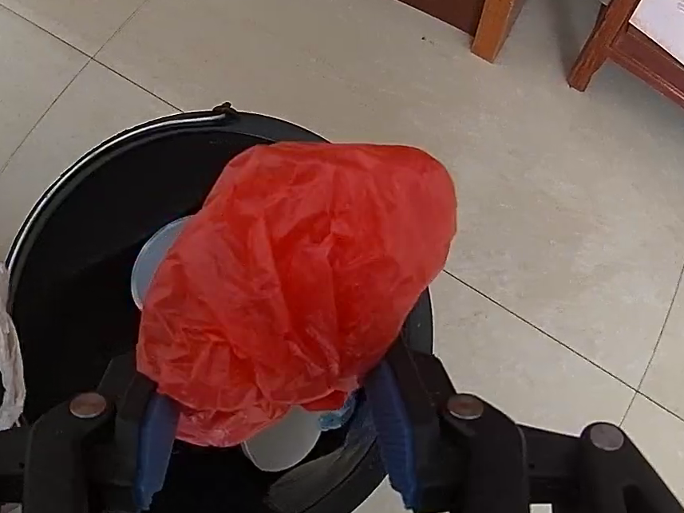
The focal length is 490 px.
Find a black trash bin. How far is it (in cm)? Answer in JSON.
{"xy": [220, 508], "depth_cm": 23.9}
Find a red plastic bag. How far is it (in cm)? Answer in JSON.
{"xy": [309, 253], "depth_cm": 8.1}
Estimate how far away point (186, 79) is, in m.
0.587
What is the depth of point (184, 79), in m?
0.587
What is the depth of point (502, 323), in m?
0.427
